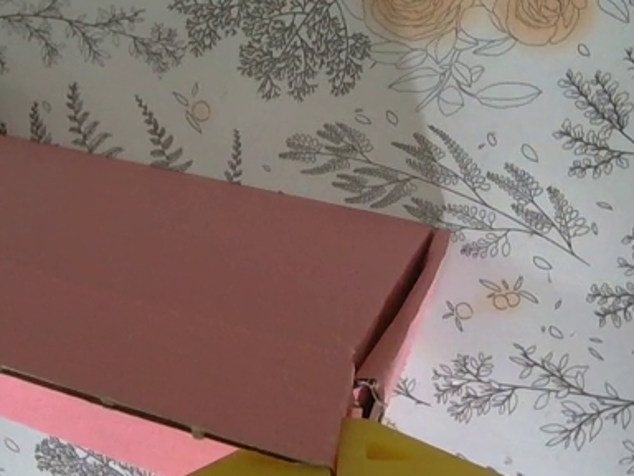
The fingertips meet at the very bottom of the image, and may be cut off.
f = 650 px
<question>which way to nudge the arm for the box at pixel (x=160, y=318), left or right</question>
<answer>left</answer>
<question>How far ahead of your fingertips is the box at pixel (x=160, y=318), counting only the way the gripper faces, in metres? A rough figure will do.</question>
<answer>0.02</answer>
